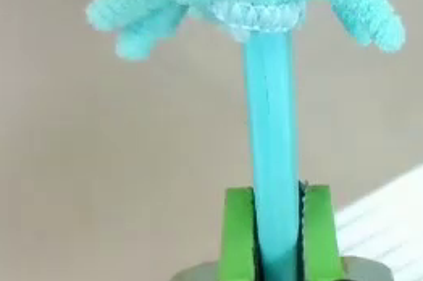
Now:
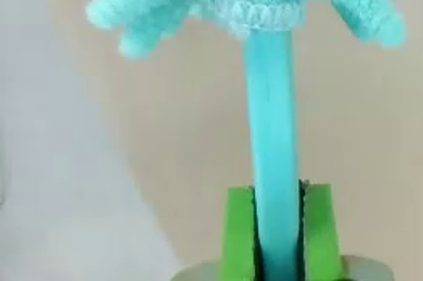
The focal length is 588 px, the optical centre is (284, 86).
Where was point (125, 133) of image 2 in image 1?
[160, 88]
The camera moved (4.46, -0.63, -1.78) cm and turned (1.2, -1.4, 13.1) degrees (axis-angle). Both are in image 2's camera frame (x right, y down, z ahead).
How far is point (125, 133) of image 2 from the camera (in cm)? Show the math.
In image 1: (160, 88)
Lens distortion: too large to triangulate
Depth by eye ≈ 42.0 cm
